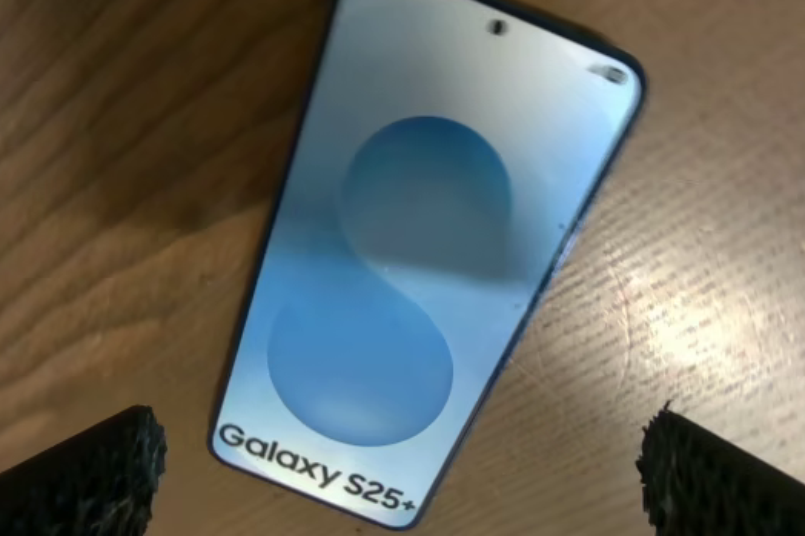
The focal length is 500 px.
Estimate the gripper-frame move that brings the fingertips to the phone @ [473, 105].
a. right by 1.7 cm / up by 5.3 cm / forward by 5.3 cm
b. right by 1.7 cm / down by 5.3 cm / forward by 5.3 cm
a
